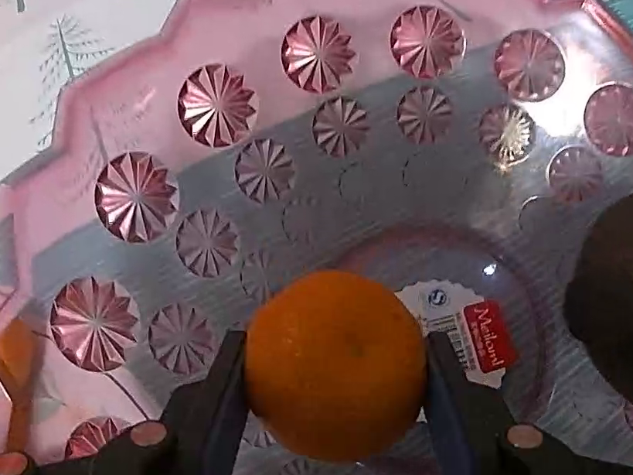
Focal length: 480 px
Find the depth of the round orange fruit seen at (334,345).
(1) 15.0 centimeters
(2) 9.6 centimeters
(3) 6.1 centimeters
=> (2) 9.6 centimeters
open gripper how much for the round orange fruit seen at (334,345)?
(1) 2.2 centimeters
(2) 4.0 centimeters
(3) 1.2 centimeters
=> (2) 4.0 centimeters
